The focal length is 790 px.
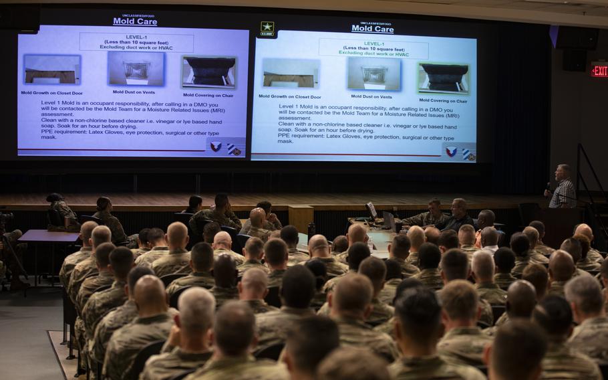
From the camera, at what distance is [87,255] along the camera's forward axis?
19.9ft

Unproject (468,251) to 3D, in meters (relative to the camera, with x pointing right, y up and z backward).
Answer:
(1.31, -0.49, -6.26)

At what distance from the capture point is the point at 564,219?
10.3 m

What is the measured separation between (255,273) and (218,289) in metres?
0.54

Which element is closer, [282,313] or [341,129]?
[282,313]

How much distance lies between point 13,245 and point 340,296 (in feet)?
22.2

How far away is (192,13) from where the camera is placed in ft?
38.5

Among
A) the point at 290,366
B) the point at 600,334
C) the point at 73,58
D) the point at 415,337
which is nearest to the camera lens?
the point at 290,366

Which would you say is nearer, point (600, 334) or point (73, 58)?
point (600, 334)

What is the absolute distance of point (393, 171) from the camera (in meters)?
12.5

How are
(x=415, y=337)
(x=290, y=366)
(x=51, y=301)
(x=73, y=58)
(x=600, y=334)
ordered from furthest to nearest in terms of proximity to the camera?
(x=73, y=58) → (x=51, y=301) → (x=600, y=334) → (x=415, y=337) → (x=290, y=366)

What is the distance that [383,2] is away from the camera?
10.9 m

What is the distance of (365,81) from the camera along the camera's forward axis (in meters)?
12.3

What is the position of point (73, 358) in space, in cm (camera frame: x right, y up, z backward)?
(-185, -135, -630)

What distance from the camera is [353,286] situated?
3.12 meters

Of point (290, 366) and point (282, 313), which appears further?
point (282, 313)

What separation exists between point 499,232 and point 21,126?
23.4 feet

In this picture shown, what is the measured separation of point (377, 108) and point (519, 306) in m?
9.10

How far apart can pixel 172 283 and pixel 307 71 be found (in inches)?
306

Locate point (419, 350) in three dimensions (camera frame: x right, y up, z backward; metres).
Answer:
(0.37, -0.51, -2.51)

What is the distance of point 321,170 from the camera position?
485 inches

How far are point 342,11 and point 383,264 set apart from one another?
800 centimetres

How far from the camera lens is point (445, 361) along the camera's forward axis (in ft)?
8.25
